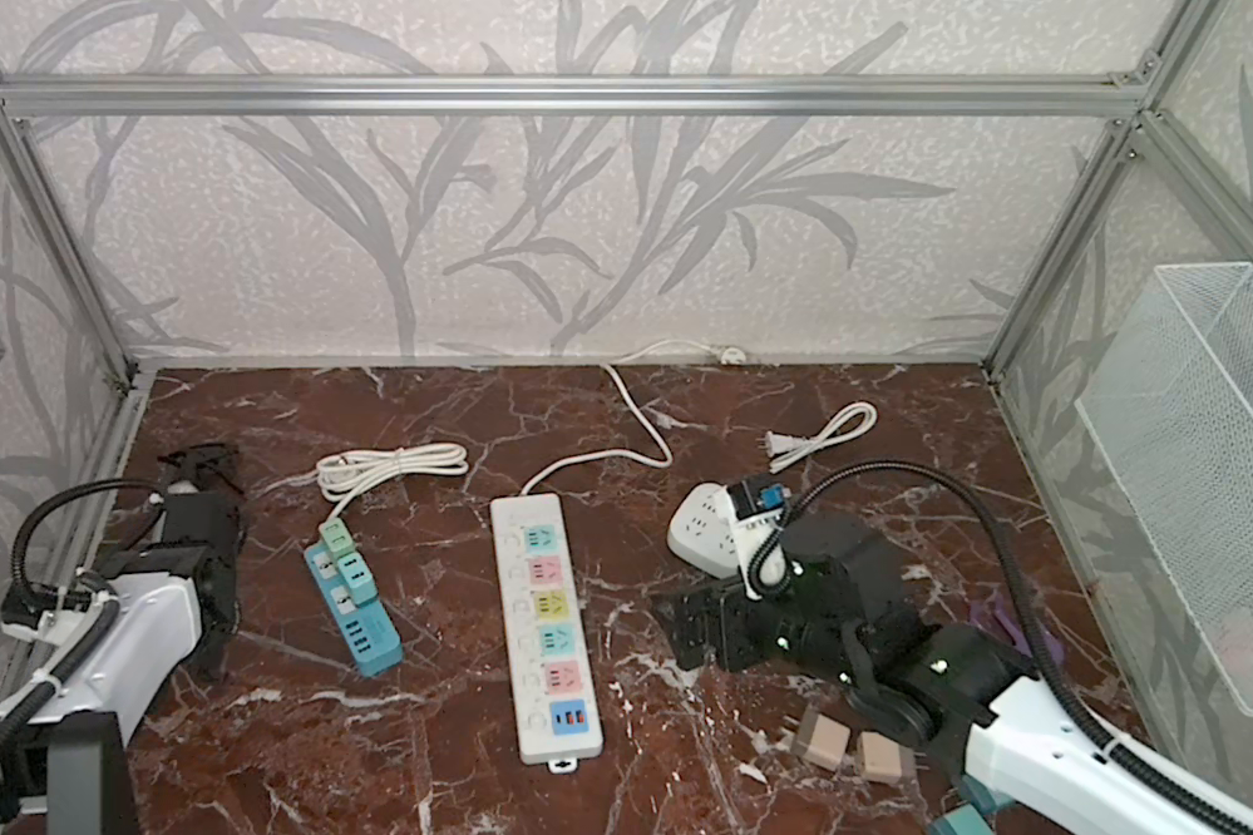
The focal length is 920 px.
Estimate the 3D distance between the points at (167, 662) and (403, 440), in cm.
58.7
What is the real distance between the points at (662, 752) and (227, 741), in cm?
43.1
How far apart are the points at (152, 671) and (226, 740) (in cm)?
37.7
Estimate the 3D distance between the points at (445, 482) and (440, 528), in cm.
6.5
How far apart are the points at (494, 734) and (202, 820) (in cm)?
28.7
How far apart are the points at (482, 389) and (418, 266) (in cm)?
18.0
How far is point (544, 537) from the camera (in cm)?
103.8
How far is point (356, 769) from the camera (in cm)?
89.9
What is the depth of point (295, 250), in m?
1.157
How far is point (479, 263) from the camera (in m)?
1.175
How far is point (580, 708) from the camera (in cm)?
90.7
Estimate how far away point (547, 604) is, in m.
0.980
